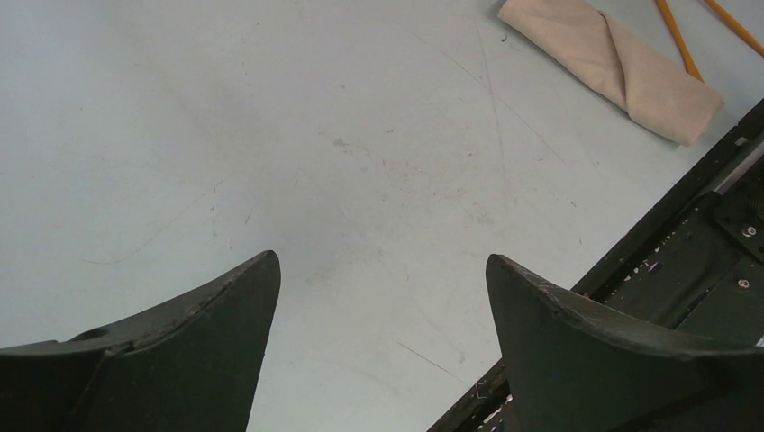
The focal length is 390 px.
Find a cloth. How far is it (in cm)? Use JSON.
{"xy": [669, 103], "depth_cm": 41.4}
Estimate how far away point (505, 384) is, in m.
0.351
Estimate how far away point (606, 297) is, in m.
0.374
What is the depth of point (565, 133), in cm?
42.7
